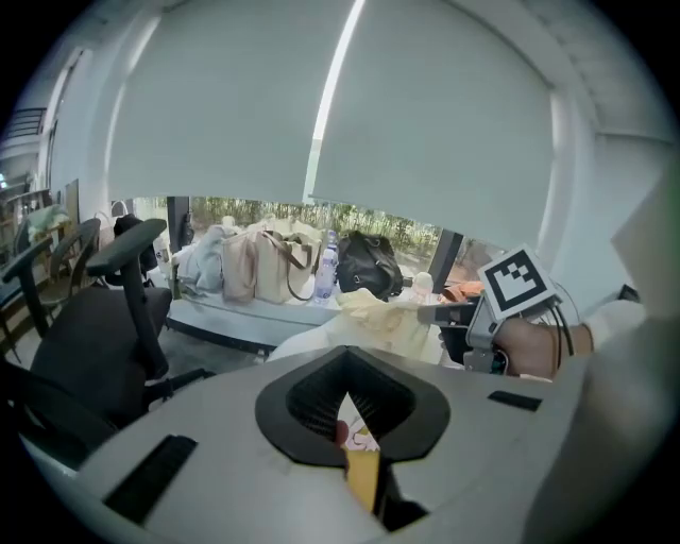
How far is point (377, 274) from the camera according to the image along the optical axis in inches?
28.70

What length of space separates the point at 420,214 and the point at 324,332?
661 millimetres

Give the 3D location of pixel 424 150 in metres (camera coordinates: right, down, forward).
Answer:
(0.364, -0.546, 0.578)

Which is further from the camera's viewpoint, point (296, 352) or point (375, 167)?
point (375, 167)

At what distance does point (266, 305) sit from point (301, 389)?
2.032 ft

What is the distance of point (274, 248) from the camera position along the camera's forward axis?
56.2 centimetres

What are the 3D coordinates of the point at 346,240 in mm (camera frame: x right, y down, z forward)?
(17, -152, 791)

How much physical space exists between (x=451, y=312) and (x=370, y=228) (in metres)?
0.94

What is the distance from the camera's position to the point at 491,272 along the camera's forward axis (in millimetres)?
139

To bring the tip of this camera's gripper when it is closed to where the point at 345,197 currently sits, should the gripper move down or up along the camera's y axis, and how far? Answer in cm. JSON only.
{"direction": "up", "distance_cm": 37.2}

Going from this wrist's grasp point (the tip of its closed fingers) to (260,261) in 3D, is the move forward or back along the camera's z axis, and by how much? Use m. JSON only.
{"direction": "forward", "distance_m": 0.433}

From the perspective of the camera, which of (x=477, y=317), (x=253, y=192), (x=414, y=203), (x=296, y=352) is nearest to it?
(x=477, y=317)

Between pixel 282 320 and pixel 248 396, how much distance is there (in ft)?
2.18

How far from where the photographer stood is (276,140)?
531 millimetres

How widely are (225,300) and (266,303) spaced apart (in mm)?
160

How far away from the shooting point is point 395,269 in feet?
2.57

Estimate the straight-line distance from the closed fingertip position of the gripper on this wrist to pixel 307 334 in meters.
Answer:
0.40

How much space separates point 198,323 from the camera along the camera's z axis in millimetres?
660

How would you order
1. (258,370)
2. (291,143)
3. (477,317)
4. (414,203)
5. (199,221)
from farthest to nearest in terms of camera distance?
1. (199,221)
2. (414,203)
3. (291,143)
4. (477,317)
5. (258,370)

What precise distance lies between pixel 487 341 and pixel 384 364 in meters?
0.15

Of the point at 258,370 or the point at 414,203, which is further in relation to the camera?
the point at 414,203

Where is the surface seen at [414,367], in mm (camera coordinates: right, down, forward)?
(40, 53, 77)

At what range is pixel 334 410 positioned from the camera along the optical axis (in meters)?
0.09

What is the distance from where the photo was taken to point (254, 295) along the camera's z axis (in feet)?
1.89

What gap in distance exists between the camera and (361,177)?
0.62m

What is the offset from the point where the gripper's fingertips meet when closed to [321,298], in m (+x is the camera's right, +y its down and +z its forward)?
(-0.097, 0.055, 0.523)
